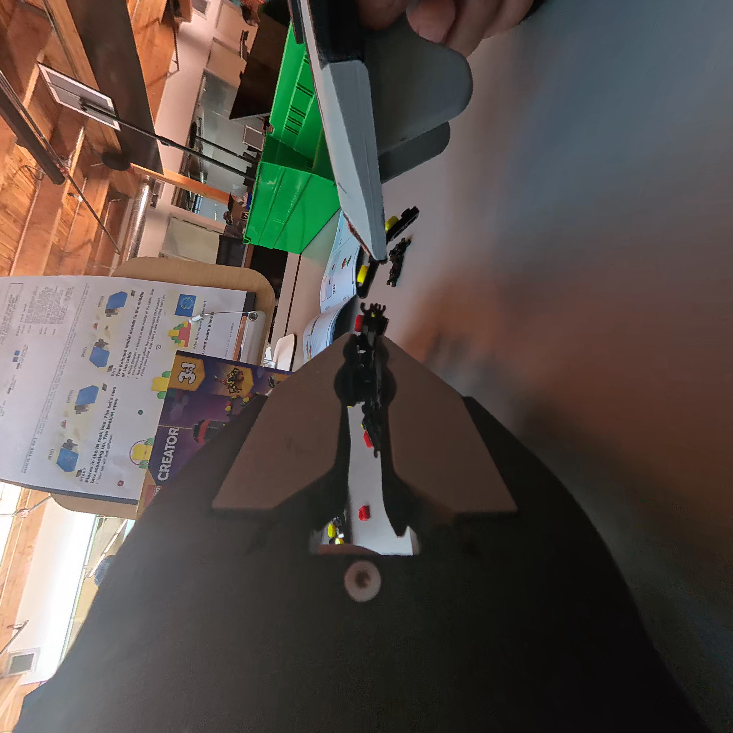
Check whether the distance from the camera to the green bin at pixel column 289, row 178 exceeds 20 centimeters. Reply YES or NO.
YES
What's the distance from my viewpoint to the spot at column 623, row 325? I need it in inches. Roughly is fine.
3 inches
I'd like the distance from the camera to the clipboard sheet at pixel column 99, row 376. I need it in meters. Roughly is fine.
0.40 meters
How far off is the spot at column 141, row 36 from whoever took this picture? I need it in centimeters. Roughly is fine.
481 centimeters
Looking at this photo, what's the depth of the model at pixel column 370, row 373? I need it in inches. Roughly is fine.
5 inches
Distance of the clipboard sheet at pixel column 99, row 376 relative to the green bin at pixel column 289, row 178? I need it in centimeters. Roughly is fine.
35 centimeters
